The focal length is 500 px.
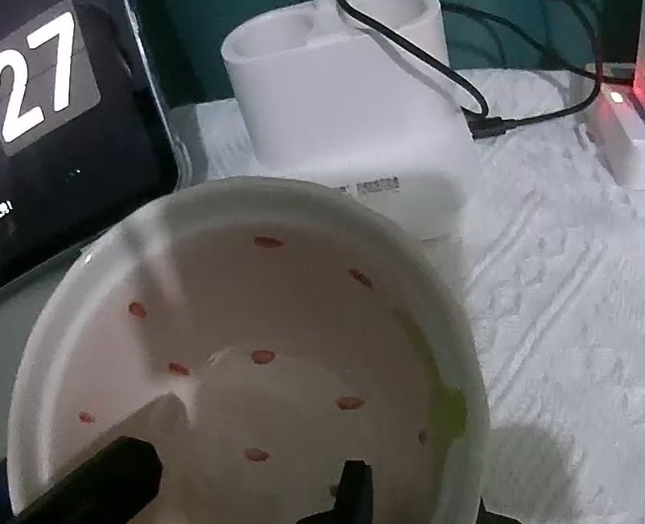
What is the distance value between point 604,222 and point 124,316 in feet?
0.57

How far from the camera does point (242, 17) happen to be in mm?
230

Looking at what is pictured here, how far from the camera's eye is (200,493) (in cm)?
13.9

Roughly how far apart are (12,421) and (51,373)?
0.059 feet

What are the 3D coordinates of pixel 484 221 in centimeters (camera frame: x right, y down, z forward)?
(6.2, -1.7, 18.6)

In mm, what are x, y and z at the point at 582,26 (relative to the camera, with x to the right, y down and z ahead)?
(128, -131, 215)

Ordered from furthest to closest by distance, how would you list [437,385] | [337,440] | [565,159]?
[565,159] → [337,440] → [437,385]

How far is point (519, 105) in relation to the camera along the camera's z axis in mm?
220

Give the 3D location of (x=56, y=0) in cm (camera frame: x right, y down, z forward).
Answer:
(-12.9, -12.7, 18.7)

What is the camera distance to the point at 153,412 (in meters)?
0.15

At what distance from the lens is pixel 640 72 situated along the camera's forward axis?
0.550 feet

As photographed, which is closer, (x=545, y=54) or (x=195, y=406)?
(x=195, y=406)

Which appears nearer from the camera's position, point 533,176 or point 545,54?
point 533,176

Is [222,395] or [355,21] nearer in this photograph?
[222,395]

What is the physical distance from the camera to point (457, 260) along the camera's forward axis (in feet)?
0.58

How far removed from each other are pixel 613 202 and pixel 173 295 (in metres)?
0.17

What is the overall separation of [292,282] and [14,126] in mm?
176

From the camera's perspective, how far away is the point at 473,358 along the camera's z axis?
0.299 ft

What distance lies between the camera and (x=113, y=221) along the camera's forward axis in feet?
0.74

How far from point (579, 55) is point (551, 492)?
22.1 cm

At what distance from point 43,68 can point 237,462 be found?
19.6 cm

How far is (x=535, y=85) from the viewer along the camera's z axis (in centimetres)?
22.6

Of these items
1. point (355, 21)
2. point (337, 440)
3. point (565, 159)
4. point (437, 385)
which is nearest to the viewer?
point (437, 385)
